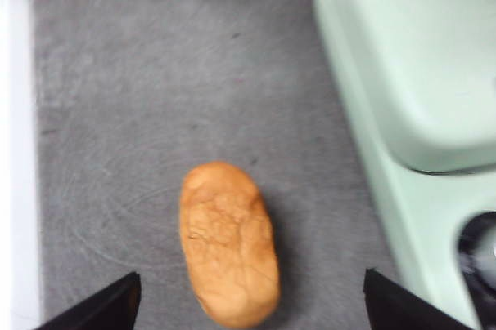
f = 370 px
So if I just push forward from here, do I pass within 1 cm of the potato at x=227, y=243? True or false? Answer: False.
Forward gap along the tool axis between gripper tips and the potato at x=227, y=243? Answer: 6.6 cm forward.
